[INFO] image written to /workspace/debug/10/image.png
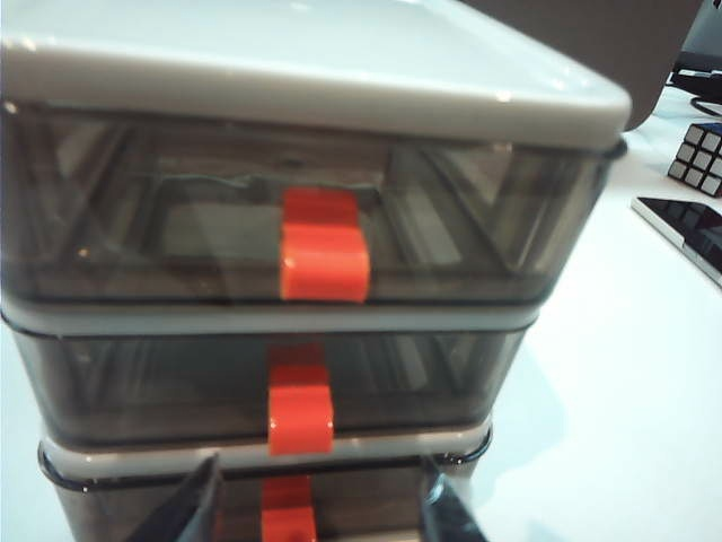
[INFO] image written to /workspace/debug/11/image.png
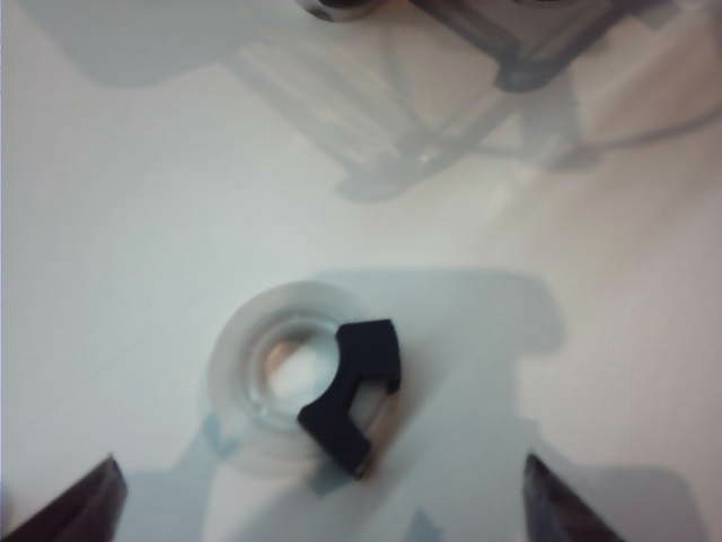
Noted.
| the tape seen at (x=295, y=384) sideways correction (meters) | 0.013 to the left |
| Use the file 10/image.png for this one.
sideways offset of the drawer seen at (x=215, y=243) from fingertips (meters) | 0.023 to the left |
